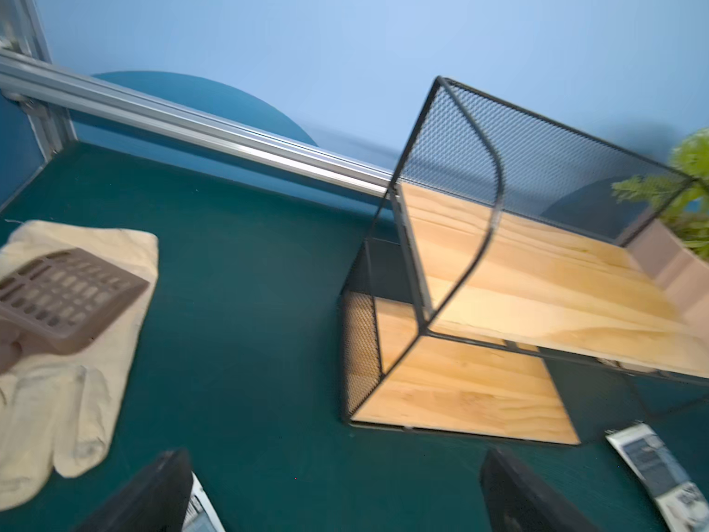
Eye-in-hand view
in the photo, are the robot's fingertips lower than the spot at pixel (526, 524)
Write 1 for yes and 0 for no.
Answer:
0
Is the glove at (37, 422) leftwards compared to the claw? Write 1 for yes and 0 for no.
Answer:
1
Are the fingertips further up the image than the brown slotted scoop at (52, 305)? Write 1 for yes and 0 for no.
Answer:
0
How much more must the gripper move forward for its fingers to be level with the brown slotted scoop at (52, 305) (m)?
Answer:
0.159 m
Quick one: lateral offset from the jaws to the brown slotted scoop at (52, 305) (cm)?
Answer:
23.9 cm to the left
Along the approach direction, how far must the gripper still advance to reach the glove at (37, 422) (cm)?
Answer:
9.3 cm
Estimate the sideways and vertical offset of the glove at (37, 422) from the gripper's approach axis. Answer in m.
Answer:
0.219 m to the left / 0.107 m down
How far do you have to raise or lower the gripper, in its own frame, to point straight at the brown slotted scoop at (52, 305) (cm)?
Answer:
5.4 cm down
